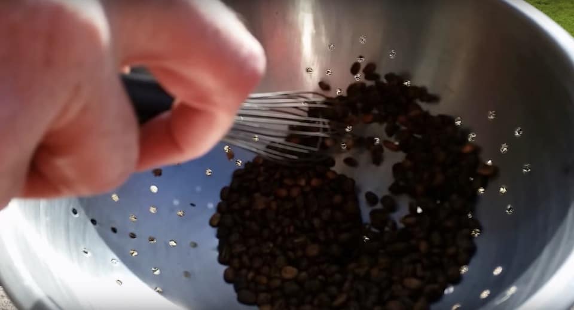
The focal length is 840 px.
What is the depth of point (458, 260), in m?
0.48
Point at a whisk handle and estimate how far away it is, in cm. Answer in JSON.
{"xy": [146, 95], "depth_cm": 34.3}
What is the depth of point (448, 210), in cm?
50.4
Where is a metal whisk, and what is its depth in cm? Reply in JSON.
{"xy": [257, 120], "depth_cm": 49.1}
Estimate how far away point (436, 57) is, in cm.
51.1
